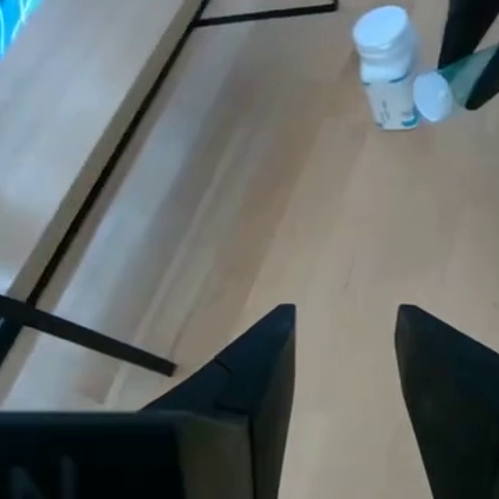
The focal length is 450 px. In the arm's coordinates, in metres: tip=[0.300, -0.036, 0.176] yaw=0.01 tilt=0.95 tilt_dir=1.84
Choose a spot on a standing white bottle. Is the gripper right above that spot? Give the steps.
Standing white bottle: at (384, 63)
Spot straight below the gripper: (431, 447)
Offset right in the image: about 0.011 m (as if seen from straight overhead; perspective puts the point's pixel left of the landing spot)
Offset up in the image: about 0.239 m
Image right, in the arm's axes = (cos(yaw), sin(yaw)) = (cos(0.01), sin(0.01)) = (1.000, 0.010)
Image up, in the arm's axes = (-sin(yaw), cos(yaw)) = (-0.010, 1.000)
Move = offset right * image right + offset up * image up = 0.011 * (1.000, 0.010) + 0.239 * (-0.010, 1.000) = (0.009, 0.239) m
New position = tip + move = (0.300, -0.036) + (0.009, 0.239) = (0.309, 0.203) m
Distance to move = sqrt(0.009^2 + 0.239^2) = 0.239 m
Lined up (within 0.02 m)? 0.239 >= 0.02, so no
